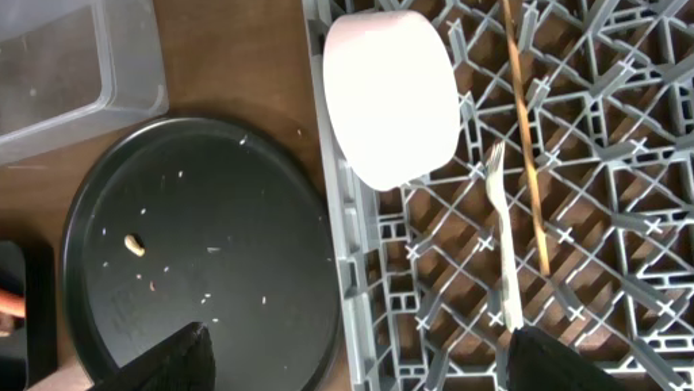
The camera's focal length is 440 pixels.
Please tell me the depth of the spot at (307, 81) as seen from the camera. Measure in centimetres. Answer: Roughly 45 centimetres from the viewpoint.
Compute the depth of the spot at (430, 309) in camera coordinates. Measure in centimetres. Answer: Estimated at 39 centimetres.
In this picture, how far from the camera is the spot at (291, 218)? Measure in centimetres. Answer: Close to 46 centimetres.
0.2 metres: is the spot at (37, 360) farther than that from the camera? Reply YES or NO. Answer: YES.
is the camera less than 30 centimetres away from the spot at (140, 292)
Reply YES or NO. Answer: NO.
